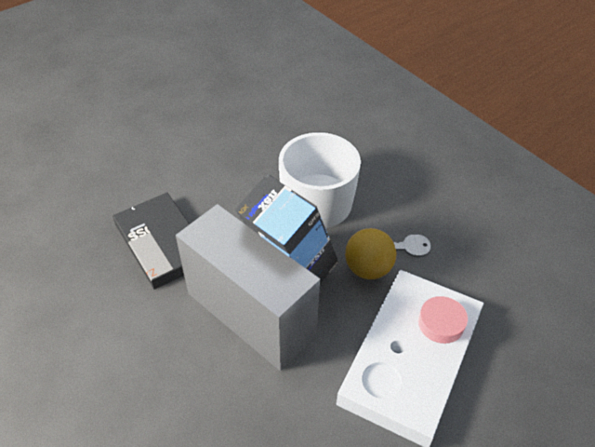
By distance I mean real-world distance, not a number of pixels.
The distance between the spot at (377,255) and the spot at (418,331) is 6.4 centimeters.
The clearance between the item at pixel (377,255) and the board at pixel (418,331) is 0.6 centimeters.
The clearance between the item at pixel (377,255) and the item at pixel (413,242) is 1.1 centimeters.
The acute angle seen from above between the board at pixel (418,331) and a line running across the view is 63 degrees.
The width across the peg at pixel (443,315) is 3.3 centimeters.
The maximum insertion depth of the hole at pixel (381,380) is 0.4 centimeters.
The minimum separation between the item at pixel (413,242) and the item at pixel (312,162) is 4.0 centimeters.
